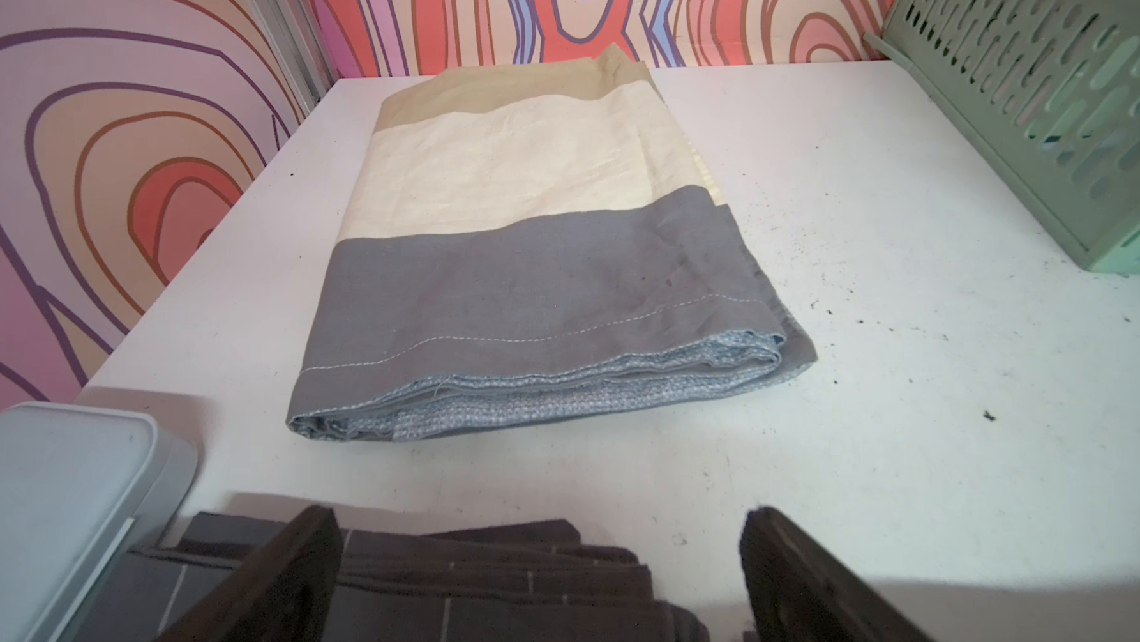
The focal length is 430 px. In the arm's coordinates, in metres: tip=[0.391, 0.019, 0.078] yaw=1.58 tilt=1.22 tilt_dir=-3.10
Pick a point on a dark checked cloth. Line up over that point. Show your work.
Dark checked cloth: pixel (454, 609)
Going straight down, the gripper lands at: (550, 586)
Offset right in the image ≈ -0.030 m
Offset up in the image ≈ -0.005 m
Image right, in the arm's axes = (cos(yaw), sin(yaw)) = (cos(1.58), sin(1.58)) = (-0.009, 1.000)
Image up, in the arm's axes = (-sin(yaw), cos(yaw)) = (-1.000, -0.009)
Move = offset right × image right + offset up × image up = -0.030 × (-0.009, 1.000) + (-0.005) × (-1.000, -0.009) = (0.005, -0.030) m
Goal = tip + move = (0.391, 0.019) + (0.005, -0.030) = (0.396, -0.011) m
Length of the move = √(0.005² + (-0.030)²) = 0.030 m
Lined up already (within 0.02 m)? 0.030 ≥ 0.02, so no
